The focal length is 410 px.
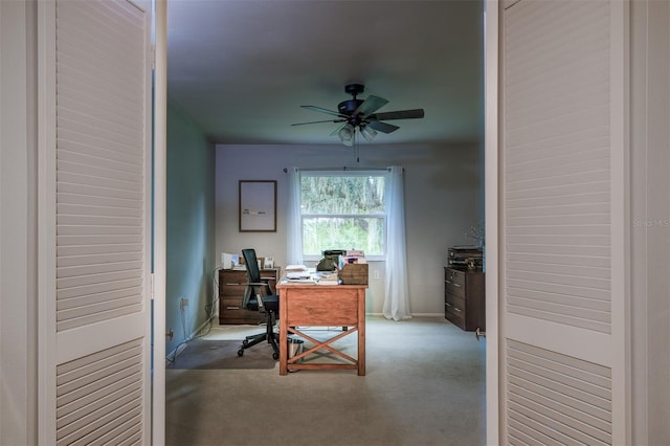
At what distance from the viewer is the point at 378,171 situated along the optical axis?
5.74m

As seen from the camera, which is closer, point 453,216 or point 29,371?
point 29,371

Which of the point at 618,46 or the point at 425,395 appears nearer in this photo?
the point at 618,46

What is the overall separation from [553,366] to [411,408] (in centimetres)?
174

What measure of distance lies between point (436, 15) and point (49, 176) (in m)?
1.99

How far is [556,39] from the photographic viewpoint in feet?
4.10

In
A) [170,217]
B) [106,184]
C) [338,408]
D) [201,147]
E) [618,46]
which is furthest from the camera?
[201,147]

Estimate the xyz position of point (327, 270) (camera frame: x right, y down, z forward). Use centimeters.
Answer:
(-8, 48, 420)

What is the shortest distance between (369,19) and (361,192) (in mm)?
3631

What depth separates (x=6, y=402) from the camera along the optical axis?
1.13 metres

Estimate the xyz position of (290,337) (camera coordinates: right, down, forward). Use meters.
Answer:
(-0.47, 1.21, 4.36)

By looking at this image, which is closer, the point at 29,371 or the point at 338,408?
the point at 29,371

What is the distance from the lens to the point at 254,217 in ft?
18.9

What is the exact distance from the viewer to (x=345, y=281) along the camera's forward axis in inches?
138

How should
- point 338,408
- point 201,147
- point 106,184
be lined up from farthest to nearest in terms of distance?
1. point 201,147
2. point 338,408
3. point 106,184

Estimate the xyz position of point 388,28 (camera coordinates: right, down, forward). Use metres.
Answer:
(0.31, -1.13, 2.40)

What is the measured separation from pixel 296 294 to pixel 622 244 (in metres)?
2.67

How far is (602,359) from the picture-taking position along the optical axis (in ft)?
3.76

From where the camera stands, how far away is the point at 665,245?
106 cm

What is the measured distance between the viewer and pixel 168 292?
12.7 feet

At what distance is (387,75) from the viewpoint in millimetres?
3145

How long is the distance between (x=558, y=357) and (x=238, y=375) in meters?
2.77

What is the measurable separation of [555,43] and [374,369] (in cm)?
299
